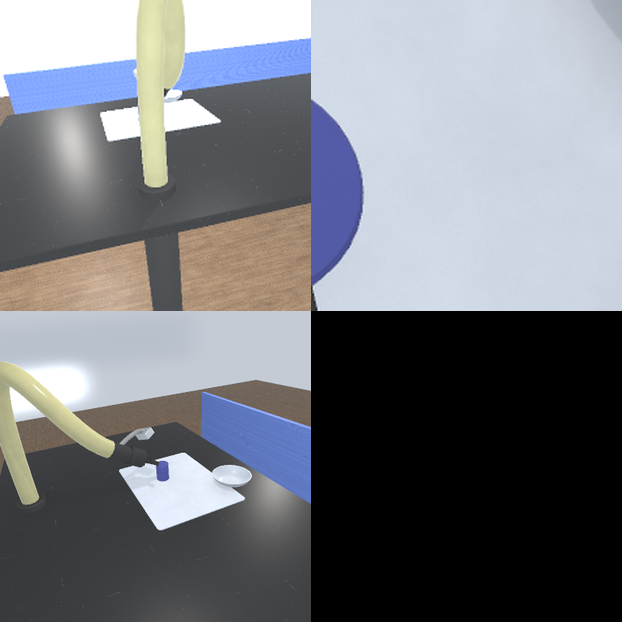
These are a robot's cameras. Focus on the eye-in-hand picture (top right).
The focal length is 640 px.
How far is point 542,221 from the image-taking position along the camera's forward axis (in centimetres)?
22.3

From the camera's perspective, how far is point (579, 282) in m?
0.220

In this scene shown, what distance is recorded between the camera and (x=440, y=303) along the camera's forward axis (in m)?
0.194

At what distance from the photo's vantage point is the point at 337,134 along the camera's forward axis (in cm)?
12.9
